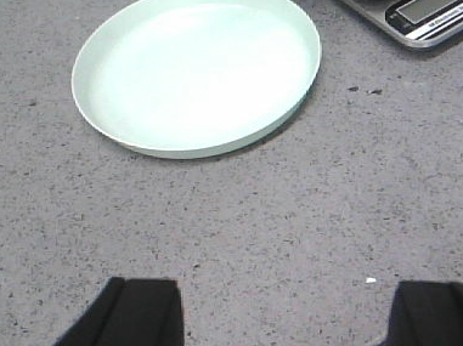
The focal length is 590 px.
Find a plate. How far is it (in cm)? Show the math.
Pixel: (197, 67)
Opposite edges: (71, 87), (321, 55)
Apparent size = √((321 - 71)² + (87 - 55)²) = 252 px
Real size ≈ 18.1 cm
Distance = focal length × real size / apparent size = 590 × 18.1 / 252 = 42.4 cm
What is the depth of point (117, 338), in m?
0.091
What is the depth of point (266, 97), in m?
0.428
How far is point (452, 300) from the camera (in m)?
0.104
